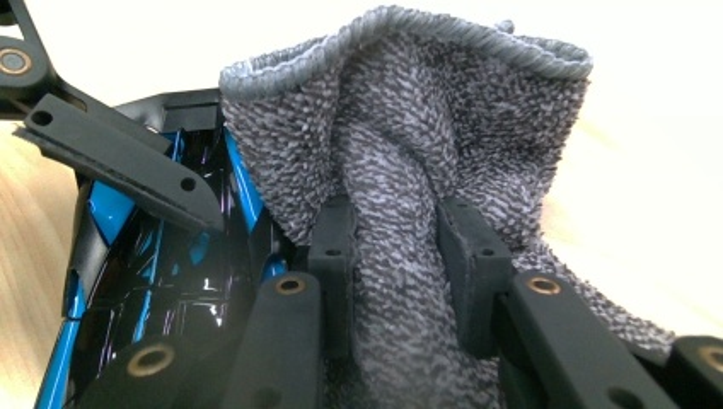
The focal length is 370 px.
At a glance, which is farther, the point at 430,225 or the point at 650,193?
the point at 650,193

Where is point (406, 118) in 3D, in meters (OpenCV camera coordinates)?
(0.009, -0.018, 0.076)

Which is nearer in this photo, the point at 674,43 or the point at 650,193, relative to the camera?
the point at 650,193

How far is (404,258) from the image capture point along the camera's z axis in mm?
75

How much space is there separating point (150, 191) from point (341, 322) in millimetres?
48

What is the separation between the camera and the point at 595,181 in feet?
0.412

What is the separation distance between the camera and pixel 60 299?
124 millimetres

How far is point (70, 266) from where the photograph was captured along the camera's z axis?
0.331 ft

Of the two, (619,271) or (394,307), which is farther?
(619,271)

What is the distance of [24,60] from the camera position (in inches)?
2.69

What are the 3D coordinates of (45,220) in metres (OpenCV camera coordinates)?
(-0.117, 0.006, 0.137)

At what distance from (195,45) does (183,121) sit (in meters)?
0.077

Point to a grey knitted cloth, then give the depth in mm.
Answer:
(410, 145), 79 mm

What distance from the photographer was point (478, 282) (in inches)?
2.59

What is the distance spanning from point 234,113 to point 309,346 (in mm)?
44

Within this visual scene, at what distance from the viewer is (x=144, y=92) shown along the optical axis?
0.519 ft

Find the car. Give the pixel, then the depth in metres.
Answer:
(144, 282), 0.092 metres

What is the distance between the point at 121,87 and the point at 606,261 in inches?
7.82

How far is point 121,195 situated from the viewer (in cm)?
10.6
